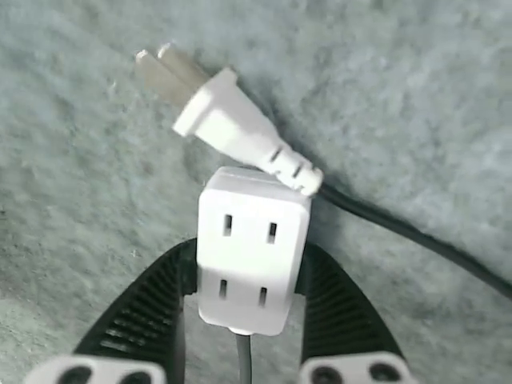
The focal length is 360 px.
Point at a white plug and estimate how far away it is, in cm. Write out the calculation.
Location: (253, 224)
Opposite edges: (198, 242), (300, 262)
Span in pixels = √((300 − 198)² + (262 − 242)²) = 104 px
True span ≈ 3.0 cm
Depth = focal length × true span / span in pixels = 360 × 3.0 / 104 = 10.4 cm
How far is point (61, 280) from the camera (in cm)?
18.6
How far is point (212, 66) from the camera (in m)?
0.100
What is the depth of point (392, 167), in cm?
9.5
